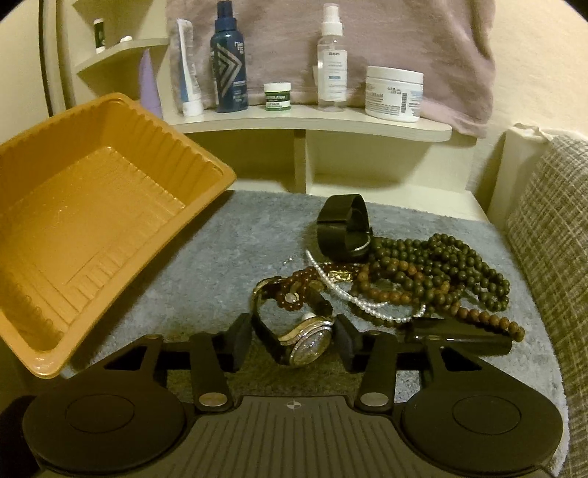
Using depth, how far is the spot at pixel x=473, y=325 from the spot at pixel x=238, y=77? 0.349 m
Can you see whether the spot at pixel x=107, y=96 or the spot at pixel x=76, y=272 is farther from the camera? the spot at pixel x=107, y=96
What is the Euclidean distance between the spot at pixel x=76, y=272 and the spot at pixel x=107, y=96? 0.220 m
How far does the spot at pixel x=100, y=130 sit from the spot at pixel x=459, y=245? 0.426 m
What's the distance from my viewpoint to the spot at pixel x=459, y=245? 0.221 m
